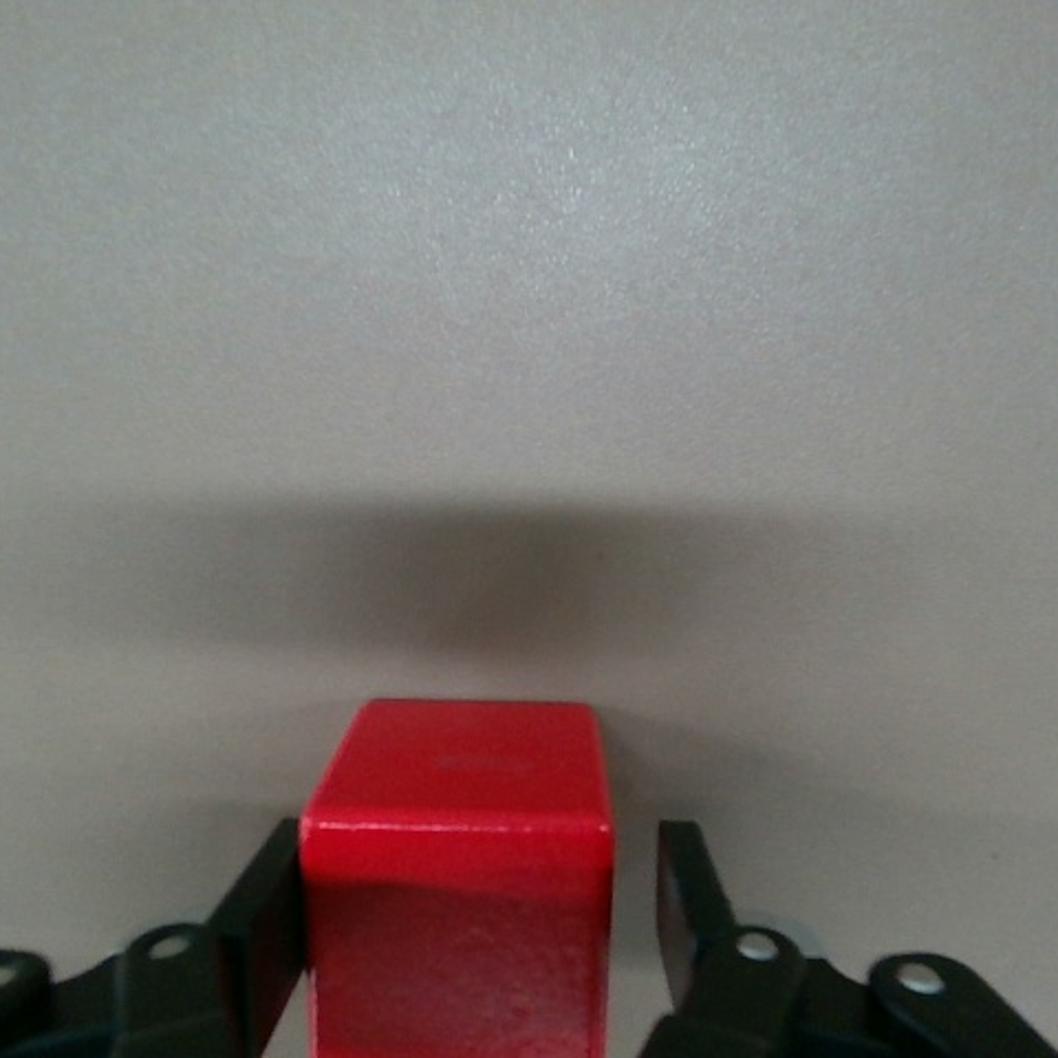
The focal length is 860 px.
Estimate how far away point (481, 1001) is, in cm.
13.5
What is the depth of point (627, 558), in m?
0.171
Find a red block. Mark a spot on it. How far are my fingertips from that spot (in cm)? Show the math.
Where the fingertips would meet: pixel (488, 861), depth ~ 16.4 cm
Red block: pixel (455, 827), depth ~ 13.0 cm
Ahead = object depth - fingertip depth = 13.0 - 16.4 = -3.4 cm
Right of the fingertips ~ -0.3 cm
Down from the fingertips ~ -1.8 cm
Distance = sqrt(ahead**2 + right**2 + down**2) = sqrt((-3.4)**2 + (-0.3)**2 + (-1.8)**2) = 3.9 cm
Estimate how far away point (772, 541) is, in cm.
17.0
